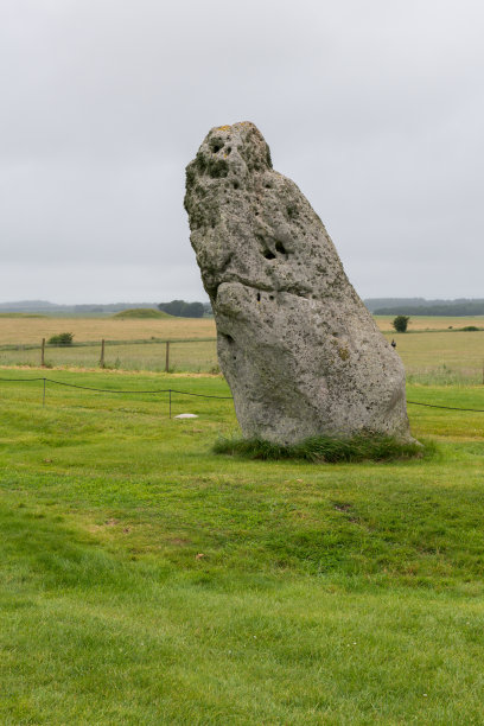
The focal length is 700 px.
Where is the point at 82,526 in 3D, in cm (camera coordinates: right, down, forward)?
(-232, 238, 1016)

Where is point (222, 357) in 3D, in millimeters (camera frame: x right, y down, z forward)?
(-439, -120, 15656)

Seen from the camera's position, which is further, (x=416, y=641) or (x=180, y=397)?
(x=180, y=397)

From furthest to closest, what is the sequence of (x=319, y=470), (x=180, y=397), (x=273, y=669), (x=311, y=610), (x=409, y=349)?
1. (x=409, y=349)
2. (x=180, y=397)
3. (x=319, y=470)
4. (x=311, y=610)
5. (x=273, y=669)

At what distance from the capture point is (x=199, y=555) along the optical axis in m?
9.20

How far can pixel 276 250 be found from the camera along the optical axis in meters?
15.0

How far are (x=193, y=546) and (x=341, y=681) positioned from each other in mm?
3978

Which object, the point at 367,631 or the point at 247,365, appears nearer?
the point at 367,631

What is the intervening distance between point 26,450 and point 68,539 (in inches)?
310

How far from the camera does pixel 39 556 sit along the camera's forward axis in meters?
9.01

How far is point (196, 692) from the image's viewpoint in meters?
5.48

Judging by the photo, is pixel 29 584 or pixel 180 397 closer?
pixel 29 584

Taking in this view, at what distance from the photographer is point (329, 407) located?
1457cm

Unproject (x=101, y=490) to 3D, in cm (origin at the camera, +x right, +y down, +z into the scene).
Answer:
(-243, 221, 1208)

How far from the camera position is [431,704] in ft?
18.1

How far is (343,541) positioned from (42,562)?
400 centimetres

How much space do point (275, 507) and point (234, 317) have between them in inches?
201

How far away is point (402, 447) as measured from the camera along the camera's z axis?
15.0 meters

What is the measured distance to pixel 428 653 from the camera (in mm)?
6352

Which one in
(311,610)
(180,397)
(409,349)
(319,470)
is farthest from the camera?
(409,349)

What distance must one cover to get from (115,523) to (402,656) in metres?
5.27

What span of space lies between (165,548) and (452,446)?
9.31 m

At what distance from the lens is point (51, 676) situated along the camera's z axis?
18.6 ft
